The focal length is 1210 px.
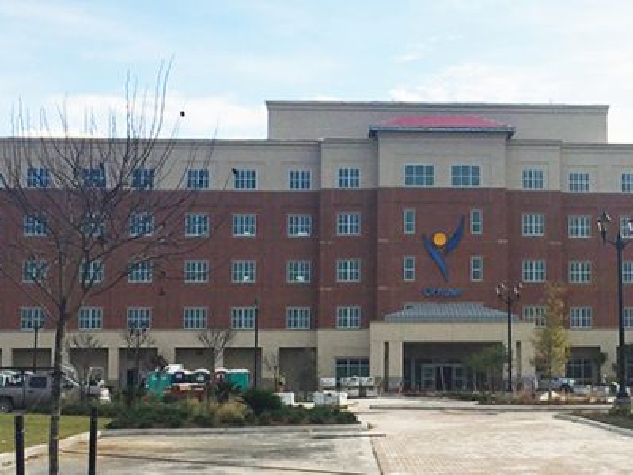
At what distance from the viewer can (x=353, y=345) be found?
257 ft

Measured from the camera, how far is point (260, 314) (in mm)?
79959

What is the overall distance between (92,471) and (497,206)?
64.7 meters

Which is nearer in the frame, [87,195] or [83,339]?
[87,195]

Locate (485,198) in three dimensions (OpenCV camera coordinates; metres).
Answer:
(10.87, -2.51, 77.49)

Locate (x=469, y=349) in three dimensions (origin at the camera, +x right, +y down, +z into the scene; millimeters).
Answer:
(9682, 7089, 76225)

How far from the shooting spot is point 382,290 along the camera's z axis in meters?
77.3

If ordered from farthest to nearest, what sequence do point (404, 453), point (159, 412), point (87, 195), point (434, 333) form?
point (434, 333) > point (159, 412) > point (404, 453) > point (87, 195)

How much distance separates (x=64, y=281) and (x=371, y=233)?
2538 inches

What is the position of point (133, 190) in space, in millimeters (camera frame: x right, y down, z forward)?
(-2629, -676, 17871)

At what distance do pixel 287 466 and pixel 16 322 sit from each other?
63163 millimetres

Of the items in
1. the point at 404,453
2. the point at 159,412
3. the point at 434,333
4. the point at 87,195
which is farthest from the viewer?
the point at 434,333

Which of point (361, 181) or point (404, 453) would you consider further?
point (361, 181)

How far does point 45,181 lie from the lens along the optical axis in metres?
19.2

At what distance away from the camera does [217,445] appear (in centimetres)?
2506

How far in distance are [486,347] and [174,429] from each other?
148 feet

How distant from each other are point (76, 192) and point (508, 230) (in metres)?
64.8

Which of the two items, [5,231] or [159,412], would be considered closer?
[159,412]

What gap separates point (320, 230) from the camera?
79.8 meters

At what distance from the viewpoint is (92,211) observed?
15.3m

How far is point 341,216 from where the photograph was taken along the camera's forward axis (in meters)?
79.7

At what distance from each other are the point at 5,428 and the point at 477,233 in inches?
2041

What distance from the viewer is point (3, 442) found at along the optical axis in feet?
76.1
